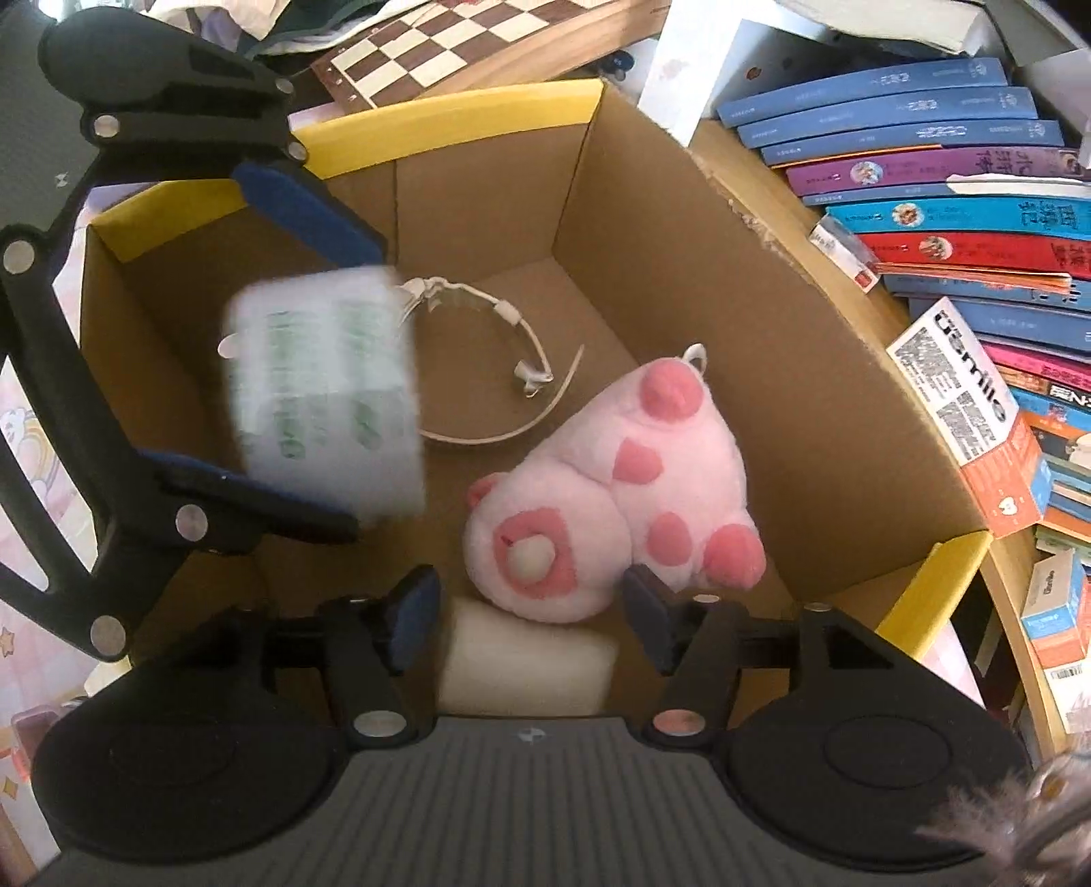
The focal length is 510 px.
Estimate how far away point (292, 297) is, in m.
0.12
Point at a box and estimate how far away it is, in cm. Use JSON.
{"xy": [963, 392], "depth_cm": 20.7}
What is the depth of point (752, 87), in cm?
27.5
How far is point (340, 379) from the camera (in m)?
0.11
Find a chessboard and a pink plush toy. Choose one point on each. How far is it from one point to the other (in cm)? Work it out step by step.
Chessboard: at (403, 60), depth: about 26.0 cm
Pink plush toy: at (641, 478), depth: about 15.4 cm
Gap in the image plane: about 29.9 cm
Depth gap = 26.0 - 15.4 = 10.6 cm
Distance = sqrt(gap in the image plane^2 + depth gap^2) = sqrt(29.9^2 + 10.6^2) = 31.7 cm
